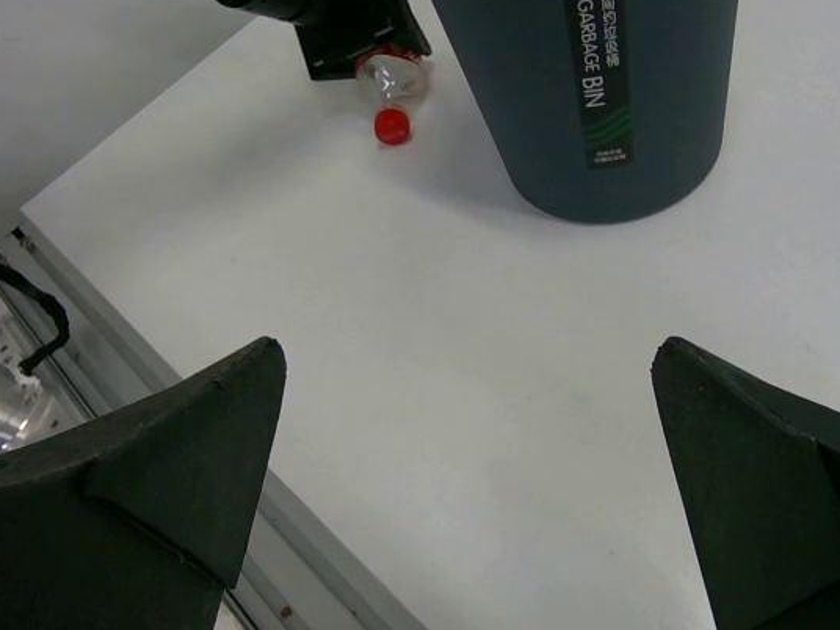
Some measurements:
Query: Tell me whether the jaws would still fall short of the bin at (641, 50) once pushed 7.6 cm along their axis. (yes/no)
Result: yes
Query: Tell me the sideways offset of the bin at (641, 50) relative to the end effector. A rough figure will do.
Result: Best guess: 8 cm right.
